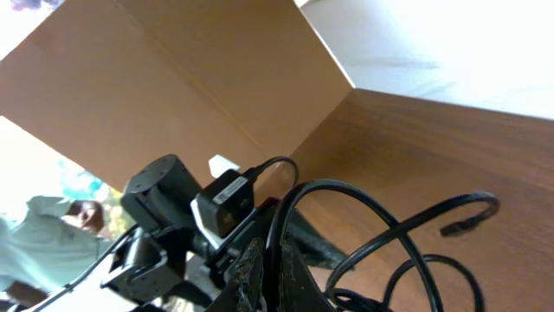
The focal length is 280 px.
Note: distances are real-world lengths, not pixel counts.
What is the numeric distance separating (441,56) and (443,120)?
6.45 inches

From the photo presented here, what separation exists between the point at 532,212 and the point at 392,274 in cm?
25.7

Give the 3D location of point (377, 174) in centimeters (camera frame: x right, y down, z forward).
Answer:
(26.9, 5.2, 73.3)

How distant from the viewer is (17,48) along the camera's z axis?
2.212 ft

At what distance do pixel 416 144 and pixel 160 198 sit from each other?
65.4 cm

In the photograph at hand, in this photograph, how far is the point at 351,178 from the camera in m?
0.79

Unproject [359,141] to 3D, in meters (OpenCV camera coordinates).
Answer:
(0.259, -0.040, 0.859)

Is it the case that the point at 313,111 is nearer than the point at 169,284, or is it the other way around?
the point at 169,284

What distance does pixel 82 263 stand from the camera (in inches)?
47.38

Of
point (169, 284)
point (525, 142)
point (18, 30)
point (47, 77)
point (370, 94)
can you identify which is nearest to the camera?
point (169, 284)

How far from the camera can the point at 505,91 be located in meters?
0.58

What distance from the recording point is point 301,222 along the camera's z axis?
0.832 feet

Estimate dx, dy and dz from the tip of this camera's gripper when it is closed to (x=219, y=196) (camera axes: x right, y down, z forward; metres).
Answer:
(-0.042, -0.003, 0.118)

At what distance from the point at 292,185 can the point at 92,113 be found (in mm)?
618

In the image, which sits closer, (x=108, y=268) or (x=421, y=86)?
(x=108, y=268)

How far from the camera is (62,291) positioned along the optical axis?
34.0 cm

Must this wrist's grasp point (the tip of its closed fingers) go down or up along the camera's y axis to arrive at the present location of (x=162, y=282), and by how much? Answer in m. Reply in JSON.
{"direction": "down", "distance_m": 0.100}

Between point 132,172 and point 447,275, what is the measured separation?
838mm

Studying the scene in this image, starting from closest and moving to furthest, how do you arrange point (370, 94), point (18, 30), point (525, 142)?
point (525, 142) < point (370, 94) < point (18, 30)

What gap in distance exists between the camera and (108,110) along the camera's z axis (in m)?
0.78

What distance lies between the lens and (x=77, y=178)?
2.09m

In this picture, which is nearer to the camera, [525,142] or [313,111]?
[525,142]

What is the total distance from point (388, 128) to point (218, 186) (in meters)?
0.71

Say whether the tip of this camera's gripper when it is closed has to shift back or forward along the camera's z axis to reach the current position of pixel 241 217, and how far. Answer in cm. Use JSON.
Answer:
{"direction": "forward", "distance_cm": 15.1}

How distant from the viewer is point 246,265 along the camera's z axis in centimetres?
7.3

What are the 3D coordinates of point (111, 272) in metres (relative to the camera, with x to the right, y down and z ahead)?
(-0.181, 0.130, 0.308)

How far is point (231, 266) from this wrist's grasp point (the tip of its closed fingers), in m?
0.16
